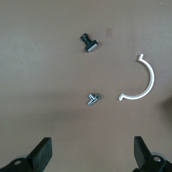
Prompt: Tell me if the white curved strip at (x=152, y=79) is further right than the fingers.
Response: yes

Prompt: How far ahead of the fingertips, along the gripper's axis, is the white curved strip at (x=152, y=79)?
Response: Projected onto the approach axis, the distance from the fingertips to the white curved strip at (x=152, y=79) comes to 377mm.

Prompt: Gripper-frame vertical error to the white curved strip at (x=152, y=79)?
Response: In the end effector frame, the vertical misalignment between the approach axis and the white curved strip at (x=152, y=79) is 60mm up.

